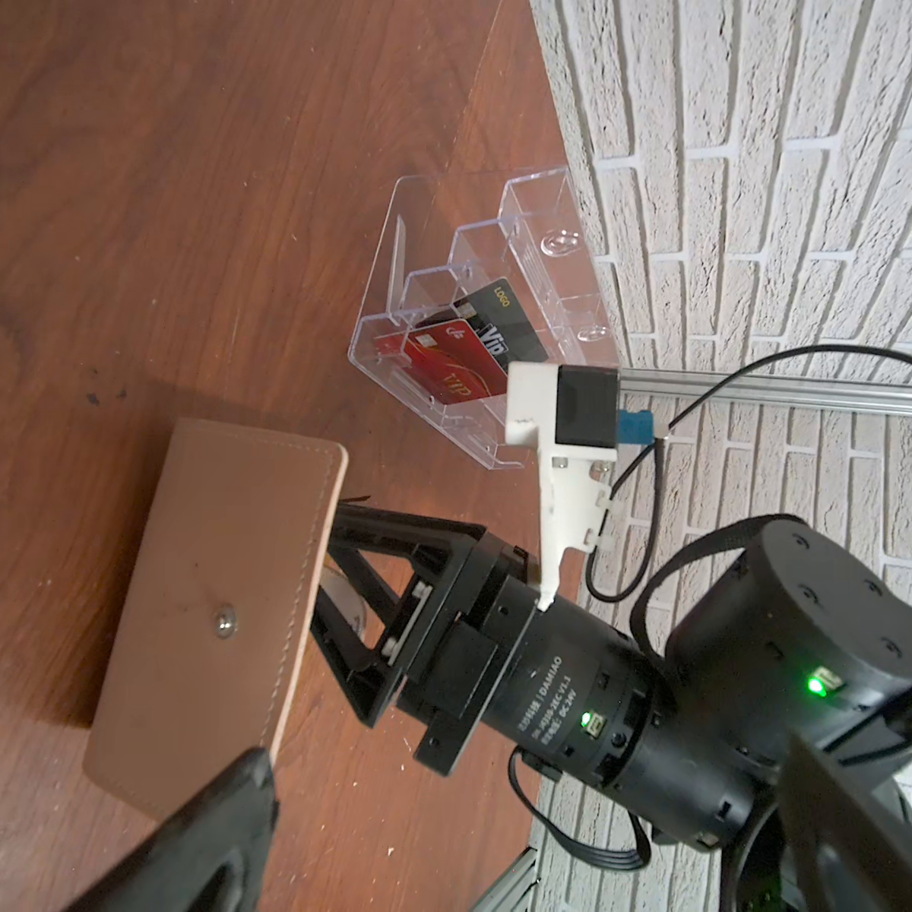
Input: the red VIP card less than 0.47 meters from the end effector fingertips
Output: yes
